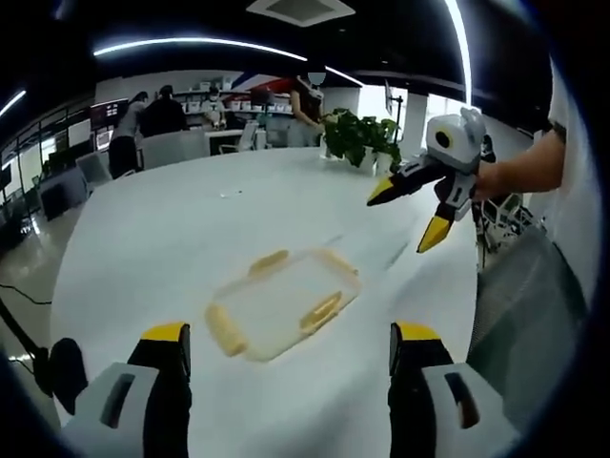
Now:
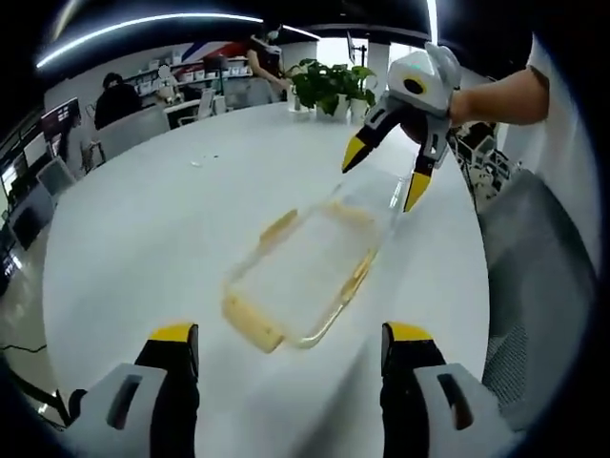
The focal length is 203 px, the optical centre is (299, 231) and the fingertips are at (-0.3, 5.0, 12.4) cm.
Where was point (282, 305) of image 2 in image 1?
[254, 324]
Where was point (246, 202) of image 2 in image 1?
[252, 236]
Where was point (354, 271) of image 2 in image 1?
[316, 308]
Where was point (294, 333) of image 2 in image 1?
[256, 348]
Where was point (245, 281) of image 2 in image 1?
[228, 302]
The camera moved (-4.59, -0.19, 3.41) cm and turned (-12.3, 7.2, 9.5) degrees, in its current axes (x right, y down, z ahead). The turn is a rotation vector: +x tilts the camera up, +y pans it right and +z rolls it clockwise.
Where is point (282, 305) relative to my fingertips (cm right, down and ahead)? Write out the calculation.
In image 1: (254, 324)
Lens distortion: too large to triangulate
Depth ≈ 17.5 cm
Right of the camera ≈ -1.5 cm
Down from the camera ≈ 6.7 cm
From the fingertips = (right, down, depth) - fingertips = (-1.5, 6.7, 17.5) - (-0.3, 5.0, 12.4) = (-1.2, 1.7, 5.1) cm
Between the fingers? no
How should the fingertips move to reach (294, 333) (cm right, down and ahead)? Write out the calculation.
In image 1: (256, 348)
Lens distortion: too large to triangulate
Depth ≈ 15.6 cm
Right of the camera ≈ -0.4 cm
Down from the camera ≈ 8.6 cm
From the fingertips = (right, down, depth) - fingertips = (-0.4, 8.6, 15.6) - (-0.3, 5.0, 12.4) = (-0.1, 3.6, 3.2) cm
Between the fingers? no
